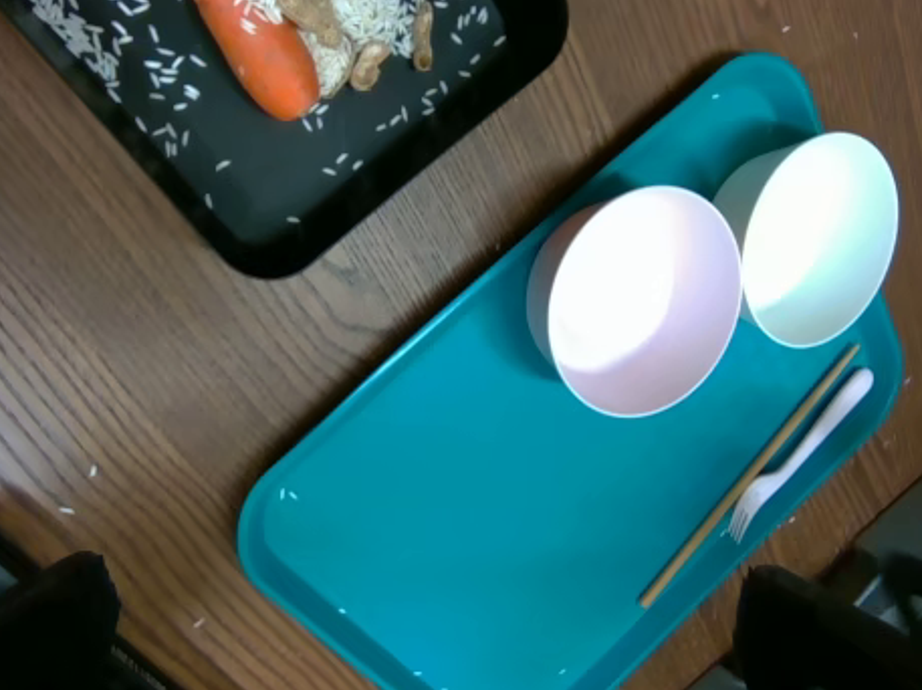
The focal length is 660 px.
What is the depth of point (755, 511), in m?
0.47
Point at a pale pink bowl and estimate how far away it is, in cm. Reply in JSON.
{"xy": [634, 283], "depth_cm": 36.8}
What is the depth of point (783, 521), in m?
0.47
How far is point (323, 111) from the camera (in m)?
0.30
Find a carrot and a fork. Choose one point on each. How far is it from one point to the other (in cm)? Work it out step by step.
Carrot: at (267, 55), depth ≈ 25.7 cm
Fork: at (854, 392), depth ≈ 47.0 cm
Gap in the image plane ≈ 39.9 cm
Depth gap = 47.0 - 25.7 = 21.3 cm
Straight-line distance = sqrt(gap in the image plane^2 + depth gap^2) = sqrt(39.9^2 + 21.3^2) = 45.2 cm
